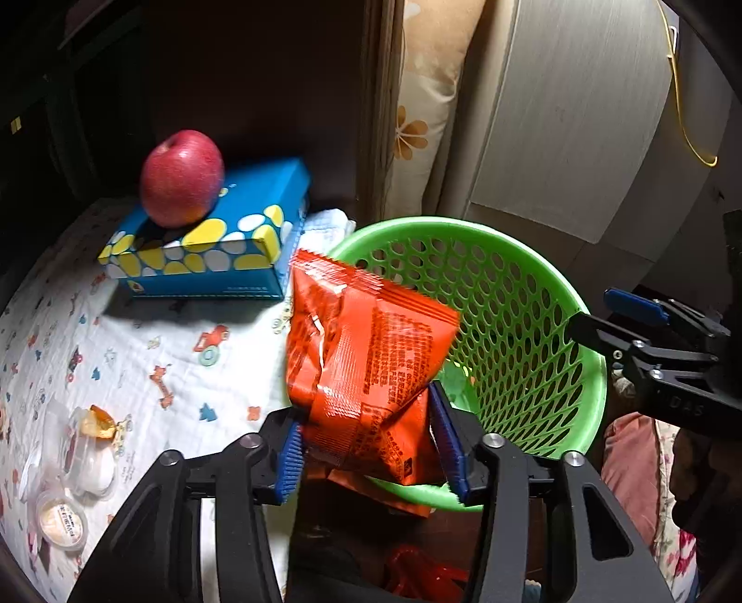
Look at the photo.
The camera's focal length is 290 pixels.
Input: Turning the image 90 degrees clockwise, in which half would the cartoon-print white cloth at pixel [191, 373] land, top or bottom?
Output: Top.
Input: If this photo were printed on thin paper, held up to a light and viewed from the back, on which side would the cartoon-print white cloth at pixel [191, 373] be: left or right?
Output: Right.
